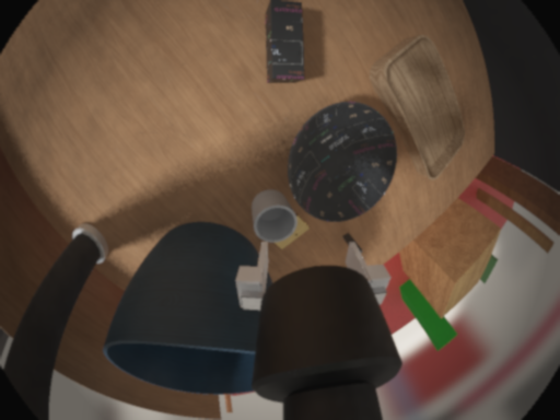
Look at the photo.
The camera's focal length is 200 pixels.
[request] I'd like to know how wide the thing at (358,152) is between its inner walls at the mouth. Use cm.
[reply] 17
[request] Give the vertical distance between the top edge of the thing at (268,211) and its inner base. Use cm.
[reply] 5
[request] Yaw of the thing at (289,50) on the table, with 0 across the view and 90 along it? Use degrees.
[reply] 89
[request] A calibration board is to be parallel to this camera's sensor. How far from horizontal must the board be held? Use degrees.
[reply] 31
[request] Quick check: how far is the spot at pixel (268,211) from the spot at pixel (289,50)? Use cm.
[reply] 24
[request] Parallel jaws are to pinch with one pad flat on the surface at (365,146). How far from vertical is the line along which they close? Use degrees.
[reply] 43
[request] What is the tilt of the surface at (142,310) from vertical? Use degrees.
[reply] 2
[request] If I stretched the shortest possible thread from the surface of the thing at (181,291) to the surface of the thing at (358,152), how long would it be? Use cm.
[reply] 10
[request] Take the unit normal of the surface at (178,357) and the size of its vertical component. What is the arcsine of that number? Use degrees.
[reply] 3
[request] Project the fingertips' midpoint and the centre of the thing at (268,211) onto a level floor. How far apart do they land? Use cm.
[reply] 4
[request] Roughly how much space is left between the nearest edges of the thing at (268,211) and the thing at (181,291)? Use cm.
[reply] 3
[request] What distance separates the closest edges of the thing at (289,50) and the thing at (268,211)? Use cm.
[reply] 16
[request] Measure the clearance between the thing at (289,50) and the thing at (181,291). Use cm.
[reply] 22
